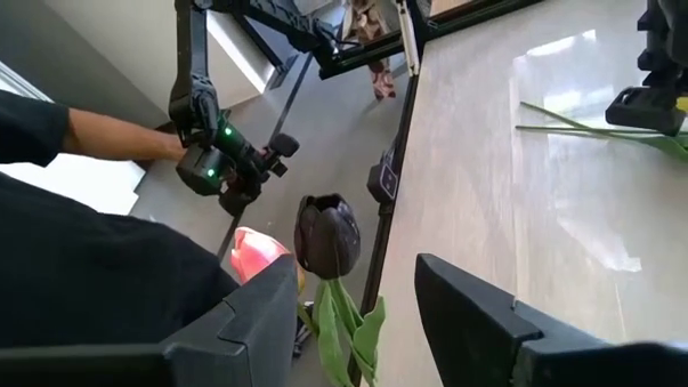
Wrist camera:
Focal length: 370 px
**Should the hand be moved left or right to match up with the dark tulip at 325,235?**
left

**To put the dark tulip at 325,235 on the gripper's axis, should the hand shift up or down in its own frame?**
down

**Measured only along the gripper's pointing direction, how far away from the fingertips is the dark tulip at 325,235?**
about 2.7 in

